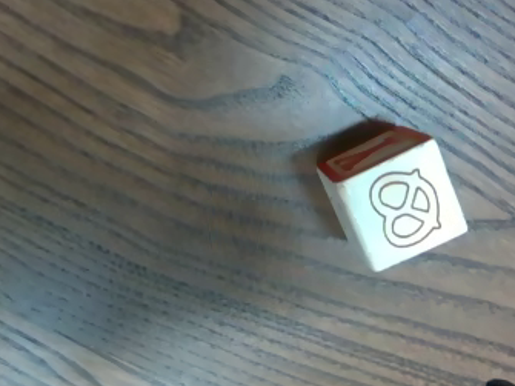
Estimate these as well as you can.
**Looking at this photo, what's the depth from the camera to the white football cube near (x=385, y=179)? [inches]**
5.4

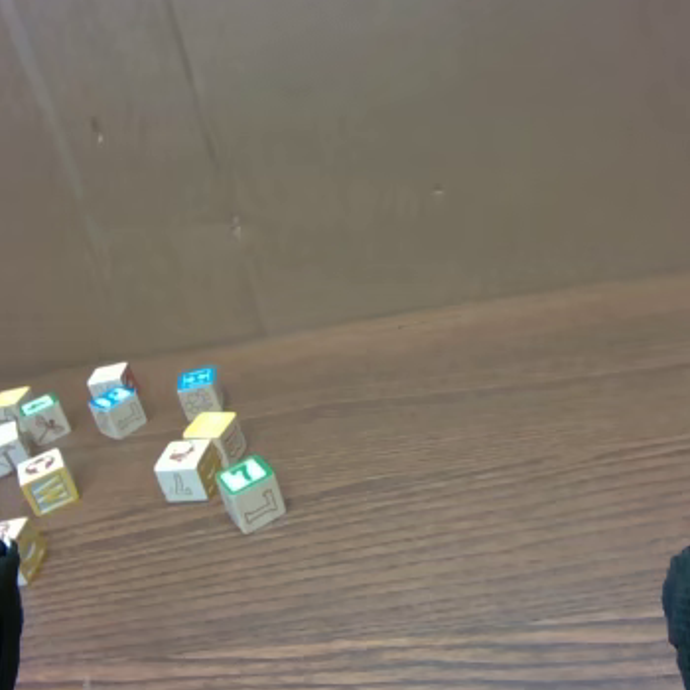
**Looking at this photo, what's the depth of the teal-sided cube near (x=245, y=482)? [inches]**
15.1

